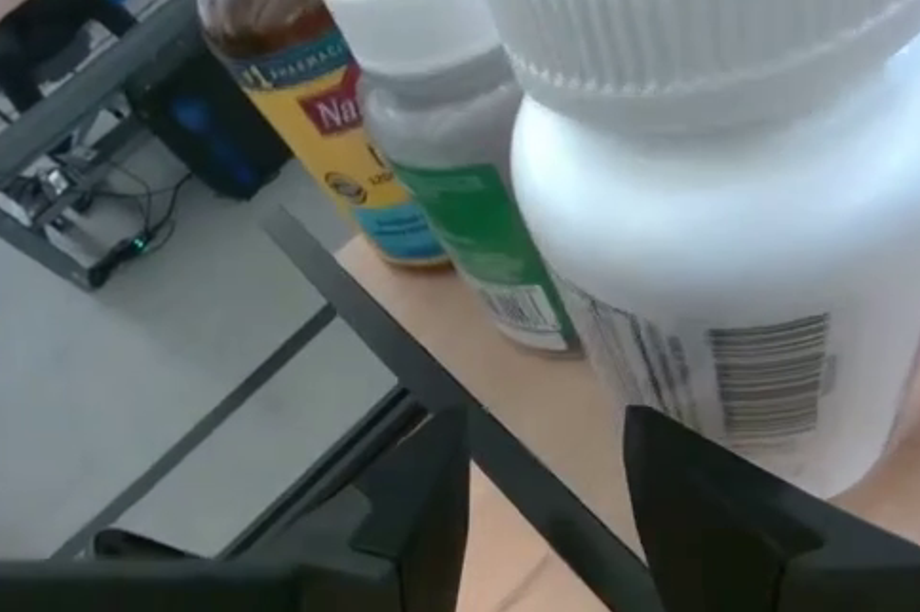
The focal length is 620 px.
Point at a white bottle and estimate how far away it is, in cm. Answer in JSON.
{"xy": [757, 126], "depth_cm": 6.6}
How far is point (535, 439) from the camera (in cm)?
17.0
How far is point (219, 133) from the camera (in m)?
2.06
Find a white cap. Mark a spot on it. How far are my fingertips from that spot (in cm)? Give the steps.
Where the fingertips would meet: pixel (550, 436), depth ≈ 11.0 cm
White cap: pixel (651, 56), depth ≈ 6.0 cm
Ahead = object depth - fingertip depth = 6.0 - 11.0 = -5.0 cm
Right of the fingertips ≈ 0.5 cm
Down from the fingertips ≈ -4.6 cm
Straight-line distance = √(ahead² + right² + down²) = √((-5.0)² + 0.5² + (-4.6)²) = 6.8 cm
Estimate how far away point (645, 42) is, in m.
0.06
